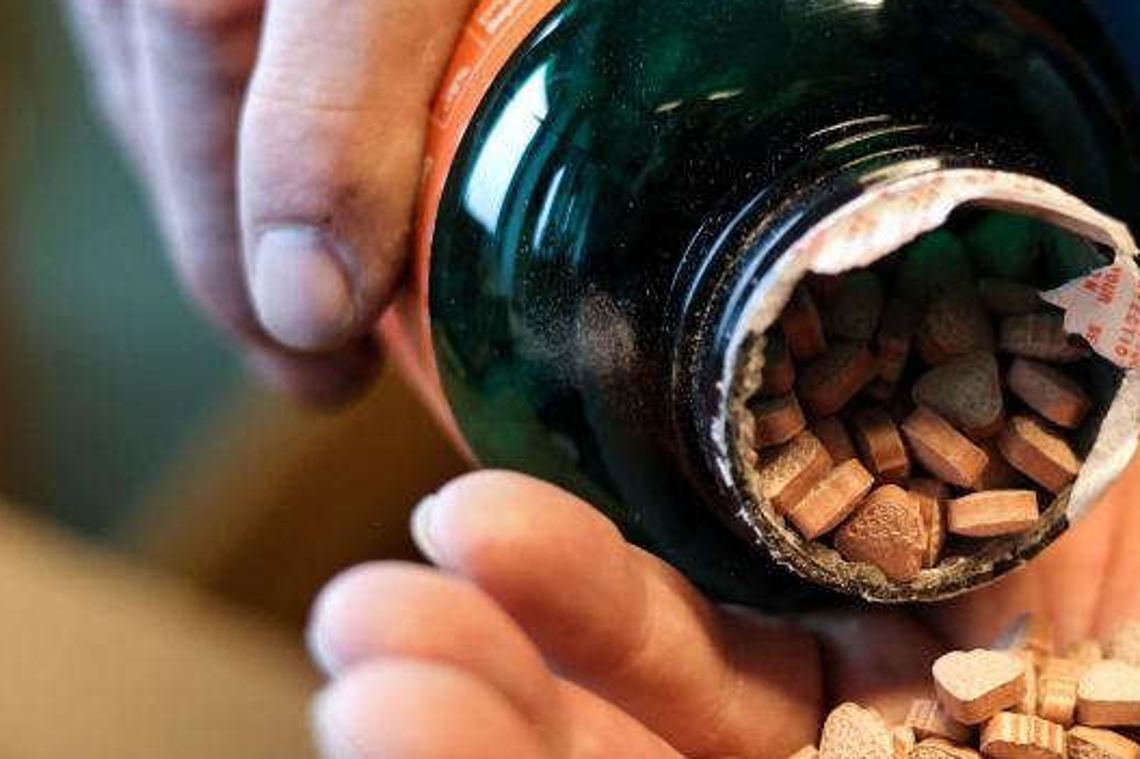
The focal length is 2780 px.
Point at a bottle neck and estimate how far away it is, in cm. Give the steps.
Location: (855, 238)
Opposite edges: (678, 368), (1136, 264)
Span in pixels = sqrt((1136 - 678)^2 + (368 - 264)^2) = 470 px
Physical span: about 4.7 cm
Distance = focal length * physical span / span in pixels = 2780 * 4.7 / 470 = 27.8 cm
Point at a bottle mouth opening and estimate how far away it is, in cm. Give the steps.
Location: (933, 383)
Opposite edges: (751, 535), (1123, 228)
Span in pixels = sqrt((1123 - 751)^2 + (535 - 228)^2) = 482 px
Physical span: about 5.2 cm
Distance = focal length * physical span / span in pixels = 2780 * 5.2 / 482 = 30.0 cm
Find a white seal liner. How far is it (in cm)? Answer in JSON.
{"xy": [926, 212], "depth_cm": 26.9}
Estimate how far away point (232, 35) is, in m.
0.34
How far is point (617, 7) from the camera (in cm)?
28.7
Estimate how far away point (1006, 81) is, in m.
0.30
